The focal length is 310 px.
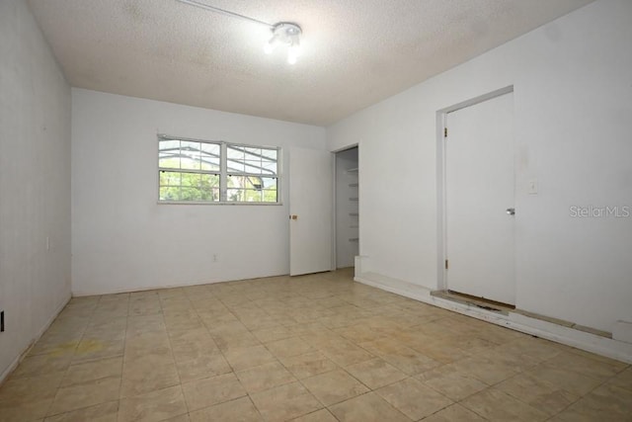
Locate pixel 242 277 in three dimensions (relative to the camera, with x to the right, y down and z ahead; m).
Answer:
(-1.17, 1.05, 4.88)

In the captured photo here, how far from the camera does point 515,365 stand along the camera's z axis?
6.80 feet

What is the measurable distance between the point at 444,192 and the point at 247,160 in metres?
3.05

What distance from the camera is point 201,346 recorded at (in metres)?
2.42

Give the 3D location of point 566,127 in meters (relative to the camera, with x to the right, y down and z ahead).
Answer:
(2.02, -0.67, 2.48)

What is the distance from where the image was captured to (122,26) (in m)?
2.61

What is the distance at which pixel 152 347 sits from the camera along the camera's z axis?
2.41 meters

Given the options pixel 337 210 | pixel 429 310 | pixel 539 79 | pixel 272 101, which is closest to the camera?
pixel 539 79

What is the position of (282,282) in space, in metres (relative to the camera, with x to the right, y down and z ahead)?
(-0.50, 1.08, 4.70)

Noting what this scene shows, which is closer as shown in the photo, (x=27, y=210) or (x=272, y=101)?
(x=27, y=210)

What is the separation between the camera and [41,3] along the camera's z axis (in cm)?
232

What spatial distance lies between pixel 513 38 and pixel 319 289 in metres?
3.48

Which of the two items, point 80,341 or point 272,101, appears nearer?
point 80,341

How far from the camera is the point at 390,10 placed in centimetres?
242

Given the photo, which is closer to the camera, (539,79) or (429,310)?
(539,79)

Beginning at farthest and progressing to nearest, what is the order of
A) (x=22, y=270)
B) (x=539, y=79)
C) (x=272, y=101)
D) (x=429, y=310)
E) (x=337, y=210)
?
1. (x=337, y=210)
2. (x=272, y=101)
3. (x=429, y=310)
4. (x=539, y=79)
5. (x=22, y=270)

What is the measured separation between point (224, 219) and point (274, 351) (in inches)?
111

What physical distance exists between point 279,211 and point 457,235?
9.30 feet

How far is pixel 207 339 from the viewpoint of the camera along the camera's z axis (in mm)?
2559

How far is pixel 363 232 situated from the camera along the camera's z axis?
4801 mm

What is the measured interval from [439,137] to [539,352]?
2342 mm

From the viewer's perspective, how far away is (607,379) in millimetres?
1876

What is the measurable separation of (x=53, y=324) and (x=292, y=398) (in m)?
2.64
